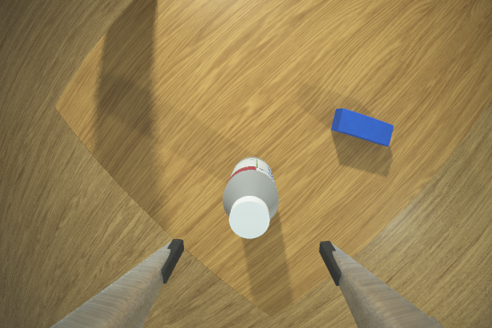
Please estimate how far the bottle lies ahead of the gripper tips along its pointing axis. Round it. Reply in plain English.
Answer:
About 3 centimetres, forward only.
What depth does the camera see the block at? Round it. Reply in plain English.
Answer:
Roughly 28 centimetres.
wrist cam: the bottle above or below the jaws' center line, how far
Round it. Reply in plain English.
Answer:
2 centimetres up relative to the gripper axis.
quick check: the block left or right of the tool tip
Reply in plain English.
Answer:
Pretty sure it's right.
Should the TCP slide left or right to align with pixel 208,235? Reply in plain English.
Answer:
The answer is left.
What's the left-right separation from the fingertips to pixel 446,146? Round it. Reply in plain English.
Answer:
Something like 31 centimetres right.
Pixel 208,235: still ahead of the fingertips after they advance 10 centimetres in the direction they face? Yes or no?
Answer:
yes
Tell me whether the jaws would still fall short of pixel 446,146 once pushed 40 centimetres along their axis. Yes or no?
Answer:
no
